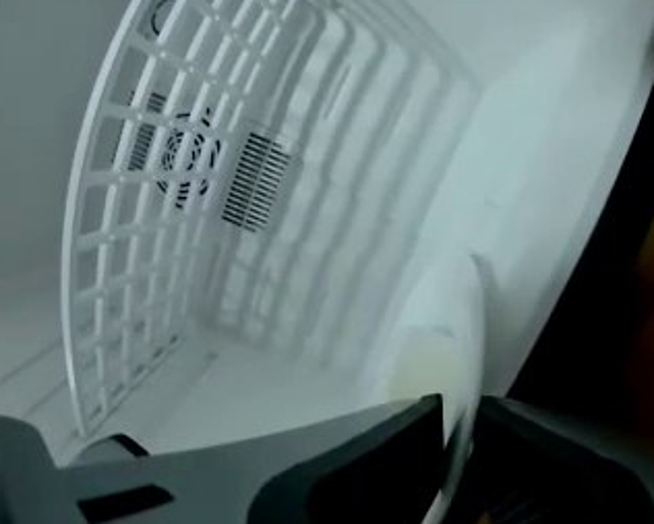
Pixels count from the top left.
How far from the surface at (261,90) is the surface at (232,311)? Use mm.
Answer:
221 millimetres
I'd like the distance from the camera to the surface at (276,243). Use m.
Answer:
0.322 metres
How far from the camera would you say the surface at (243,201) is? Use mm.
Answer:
318 millimetres
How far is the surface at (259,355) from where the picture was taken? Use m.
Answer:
0.351 metres
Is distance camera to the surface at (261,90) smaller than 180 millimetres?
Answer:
Nope
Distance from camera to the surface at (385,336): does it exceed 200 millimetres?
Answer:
Yep
